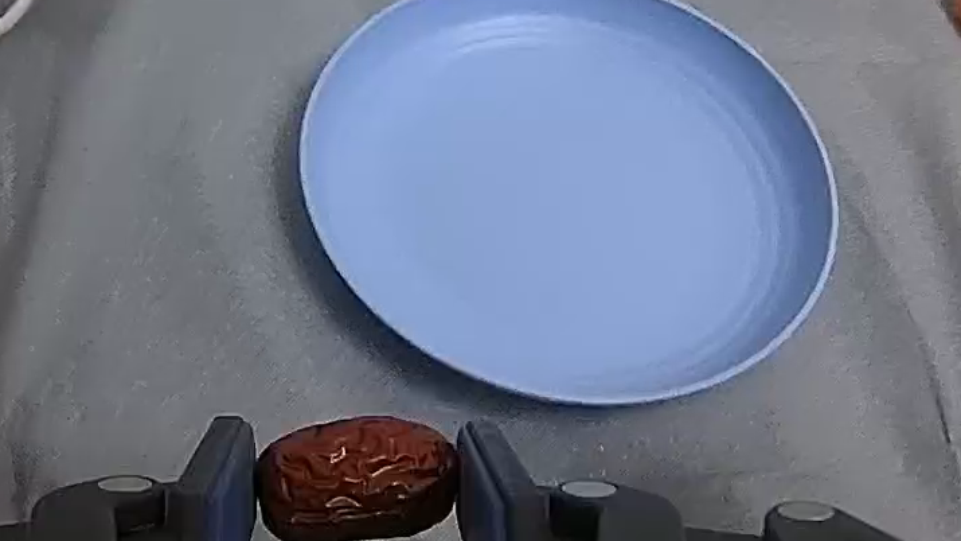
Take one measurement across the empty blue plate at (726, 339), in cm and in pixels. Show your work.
Physical size: about 19.9 cm
Edge pixels: (307, 101), (827, 275)
Size in pixels = sqrt((827 - 307)^2 + (275 - 101)^2) = 548 px
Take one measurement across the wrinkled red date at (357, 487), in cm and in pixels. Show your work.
Physical size: about 1.8 cm
Edge pixels: (350, 418), (364, 540)
Size in pixels = sqrt((364 - 350)^2 + (540 - 418)^2) = 123 px
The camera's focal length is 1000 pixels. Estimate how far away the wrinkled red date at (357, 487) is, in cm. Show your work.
Depth = focal length * physical size / size in pixels = 1000 * 1.8 / 123 = 14.6 cm
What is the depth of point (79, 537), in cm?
8.9
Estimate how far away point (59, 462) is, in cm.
29.2
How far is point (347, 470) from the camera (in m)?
0.136
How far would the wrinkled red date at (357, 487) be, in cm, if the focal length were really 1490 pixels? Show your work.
Depth = focal length * physical size / size in pixels = 1490 * 1.8 / 123 = 21.8 cm
